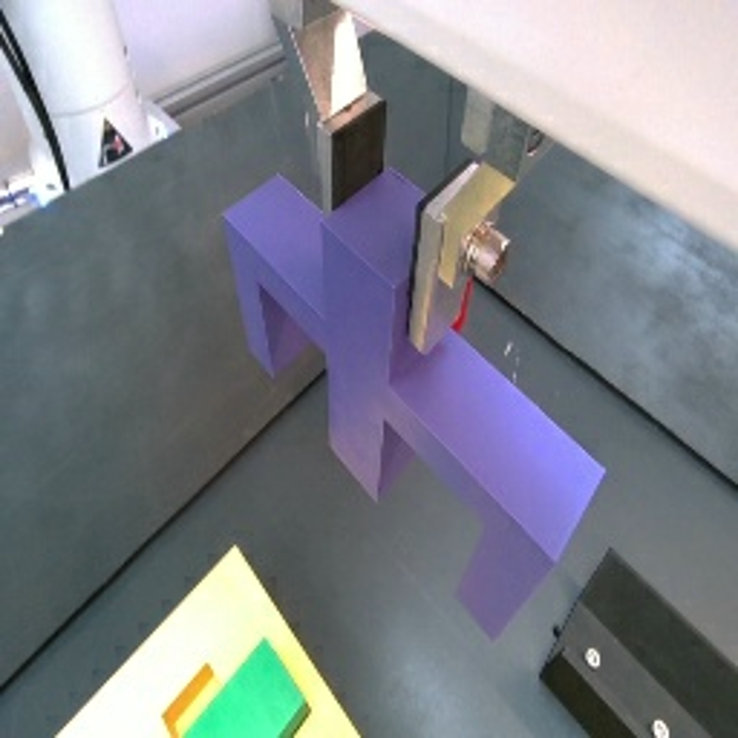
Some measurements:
Looking at this photo, what's the depth of the spot at x=168, y=197 in centimeters? Leave out the unit.
37.7
i need the depth for the spot at x=370, y=699
(Unit: centimeters) Leave out the unit.
32.6
What depth would a depth sensor at the camera report for the spot at x=128, y=321 in centimeters? Leave out the unit.
36.0
please estimate depth for the spot at x=370, y=580
(Unit: centimeters) Leave out the unit.
36.7
So is the spot at x=615, y=624 further from the camera than 15 centimeters, would you say? (Y/N)
Y.
Please compute the straight-line distance between the spot at x=370, y=580 and the spot at x=370, y=699. (Unit: centimeters) Leave out the unit.
6.5
Let me know the depth of the spot at x=180, y=298. (Unit: centimeters) Leave out the unit.
38.2
What depth would a depth sensor at the camera report for the spot at x=422, y=508 in centimeters? Leave out the unit.
39.9
